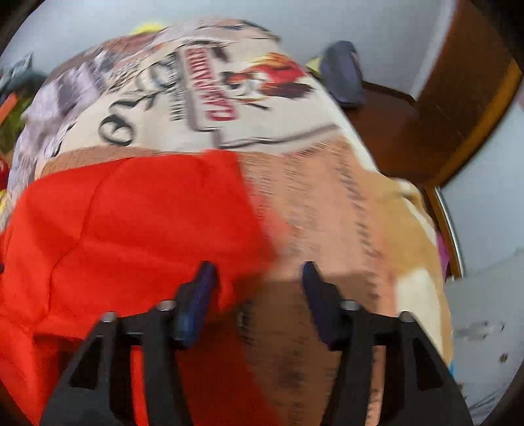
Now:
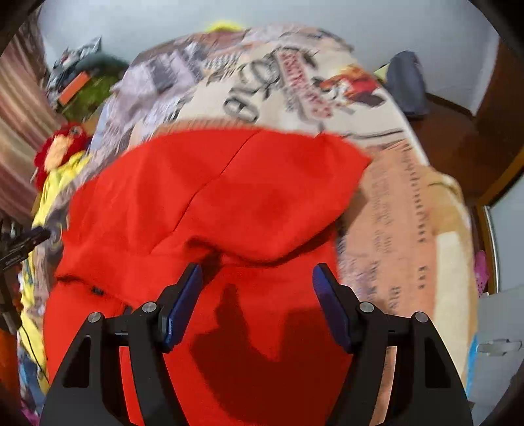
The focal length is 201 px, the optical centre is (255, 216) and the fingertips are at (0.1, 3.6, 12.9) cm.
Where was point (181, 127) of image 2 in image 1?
[59, 164]
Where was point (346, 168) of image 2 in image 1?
[239, 193]
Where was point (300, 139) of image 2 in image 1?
[177, 161]
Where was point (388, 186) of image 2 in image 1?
[318, 207]
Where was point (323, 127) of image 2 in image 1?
[222, 135]
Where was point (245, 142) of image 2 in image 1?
[105, 180]
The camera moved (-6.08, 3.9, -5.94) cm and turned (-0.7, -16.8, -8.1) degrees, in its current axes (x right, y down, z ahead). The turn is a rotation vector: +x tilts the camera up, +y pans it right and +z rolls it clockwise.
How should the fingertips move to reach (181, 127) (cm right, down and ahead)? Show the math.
Same point in image 1: (59, 164)
Lens distortion: too large to triangulate
Depth by eye ≈ 26.0 cm
Right of the camera ≈ -10.9 cm
Down from the camera ≈ -13.1 cm
Offset = (right, down, depth) − fingertips = (-10.9, -13.1, 26.0) − (0.1, 3.6, 12.9) = (-11.0, -16.7, 13.1) cm
Between the fingers? no
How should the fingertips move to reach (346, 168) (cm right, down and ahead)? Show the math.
Same point in image 1: (239, 193)
Lens distortion: too large to triangulate
Depth by eye ≈ 17.8 cm
Right of the camera ≈ 8.8 cm
Down from the camera ≈ -4.7 cm
Offset = (right, down, depth) − fingertips = (8.8, -4.7, 17.8) − (0.1, 3.6, 12.9) = (8.7, -8.3, 4.9) cm
Between the fingers? no
